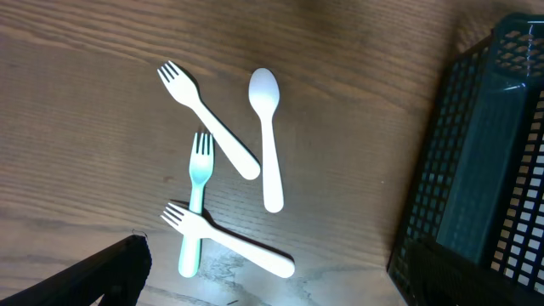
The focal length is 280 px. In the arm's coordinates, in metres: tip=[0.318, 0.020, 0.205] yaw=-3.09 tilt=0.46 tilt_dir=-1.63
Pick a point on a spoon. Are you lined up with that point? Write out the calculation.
Spoon: pixel (263, 84)
Spot straight below the gripper: (262, 184)
Error right in the picture ≈ 0.001 m
Error up in the picture ≈ 0.111 m
Picture right, in the arm's axes = (cos(yaw), sin(yaw)) = (cos(-3.09), sin(-3.09)) = (-0.999, -0.052)
Picture up, in the arm's axes = (-sin(yaw), cos(yaw)) = (0.052, -0.999)
Move = error right · picture right + error up · picture up = 0.001 · (-0.999, -0.052) + 0.111 · (0.052, -0.999) = (0.005, -0.111) m
Goal = tip + move = (0.318, 0.020) + (0.005, -0.111) = (0.323, -0.091) m
Length of the move = √(0.005² + (-0.111)²) = 0.111 m
Lined up (within 0.02 m)? 0.111 ≥ 0.02, so no
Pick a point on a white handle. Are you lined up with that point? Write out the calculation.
White handle: pixel (242, 160)
Spot straight below the gripper: (262, 184)
Error right in the picture ≈ -0.022 m
Error up in the picture ≈ 0.027 m
Picture right, in the arm's axes = (cos(yaw), sin(yaw)) = (cos(-3.09), sin(-3.09)) = (-0.999, -0.052)
Picture up, in the arm's axes = (-sin(yaw), cos(yaw)) = (0.052, -0.999)
Move = error right · picture right + error up · picture up = -0.022 · (-0.999, -0.052) + 0.027 · (0.052, -0.999) = (0.023, -0.026) m
Goal = tip + move = (0.318, 0.020) + (0.023, -0.026) = (0.341, -0.006) m
Length of the move = √(0.023² + (-0.026)²) = 0.035 m
Lined up (within 0.02 m)? 0.035 ≥ 0.02, so no
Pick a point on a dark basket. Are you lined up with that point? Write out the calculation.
Dark basket: pixel (474, 208)
Spot straight below the gripper: (262, 184)
Error right in the picture ≈ 0.248 m
Error up in the picture ≈ -0.026 m
Picture right, in the arm's axes = (cos(yaw), sin(yaw)) = (cos(-3.09), sin(-3.09)) = (-0.999, -0.052)
Picture up, in the arm's axes = (-sin(yaw), cos(yaw)) = (0.052, -0.999)
Move = error right · picture right + error up · picture up = 0.248 · (-0.999, -0.052) + (-0.026) · (0.052, -0.999) = (-0.249, 0.013) m
Goal = tip + move = (0.318, 0.020) + (-0.249, 0.013) = (0.069, 0.033) m
Length of the move = √((-0.249)² + 0.013²) = 0.249 m
Lined up (within 0.02 m)? 0.249 ≥ 0.02, so no
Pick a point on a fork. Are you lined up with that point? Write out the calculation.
Fork: pixel (188, 222)
Spot straight below the gripper: (262, 184)
Error right in the picture ≈ -0.080 m
Error up in the picture ≈ -0.041 m
Picture right, in the arm's axes = (cos(yaw), sin(yaw)) = (cos(-3.09), sin(-3.09)) = (-0.999, -0.052)
Picture up, in the arm's axes = (-sin(yaw), cos(yaw)) = (0.052, -0.999)
Move = error right · picture right + error up · picture up = -0.080 · (-0.999, -0.052) + (-0.041) · (0.052, -0.999) = (0.078, 0.045) m
Goal = tip + move = (0.318, 0.020) + (0.078, 0.045) = (0.396, 0.065) m
Length of the move = √(0.078² + 0.045²) = 0.090 m
Lined up (within 0.02 m)? 0.090 ≥ 0.02, so no
